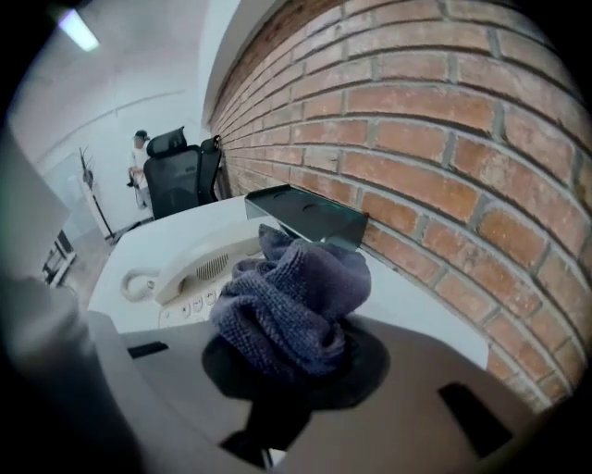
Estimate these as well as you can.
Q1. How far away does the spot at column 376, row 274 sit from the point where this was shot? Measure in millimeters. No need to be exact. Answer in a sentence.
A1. In camera coordinates, the spot at column 376, row 274 has a depth of 230 mm.

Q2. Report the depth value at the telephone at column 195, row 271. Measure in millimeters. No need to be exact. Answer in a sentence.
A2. The distance between the lens and the telephone at column 195, row 271 is 146 mm.

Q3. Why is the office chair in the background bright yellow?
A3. The office chair isn't yellow; it's black.

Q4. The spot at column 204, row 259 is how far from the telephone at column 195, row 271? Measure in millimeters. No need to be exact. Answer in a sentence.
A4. The direct distance between the telephone at column 195, row 271 and the spot at column 204, row 259 works out to 21 mm.

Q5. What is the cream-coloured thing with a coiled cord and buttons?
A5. A corded telephone

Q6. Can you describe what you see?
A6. I see a crumpled cloth held over a white desk with a corded telephone and a dark tray on it, beside a wall, with an office chair and a person in the background.

